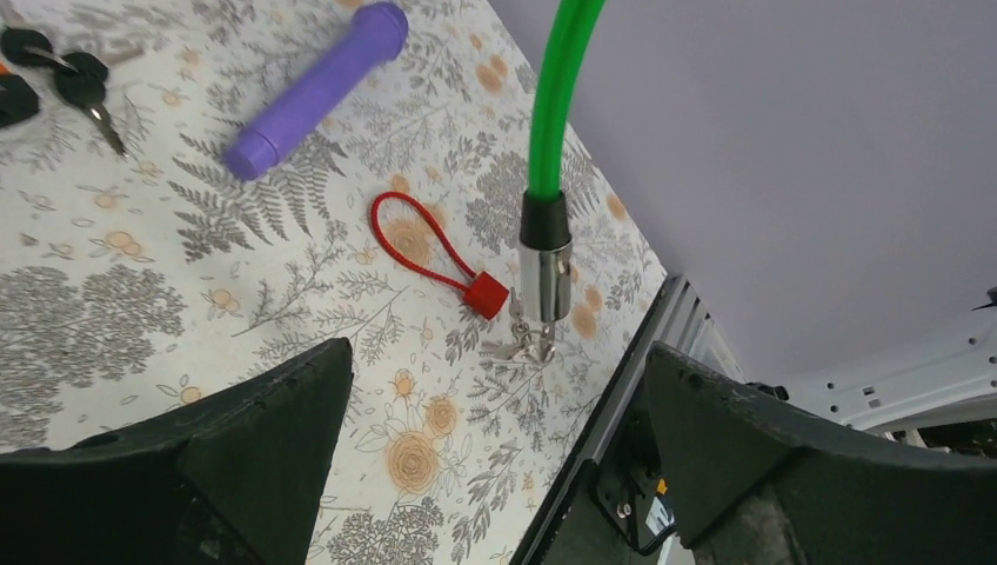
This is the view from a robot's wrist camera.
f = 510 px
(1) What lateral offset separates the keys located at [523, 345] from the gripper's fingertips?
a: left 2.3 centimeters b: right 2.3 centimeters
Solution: b: right 2.3 centimeters
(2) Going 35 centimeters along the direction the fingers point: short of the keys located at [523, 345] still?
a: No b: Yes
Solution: a: No
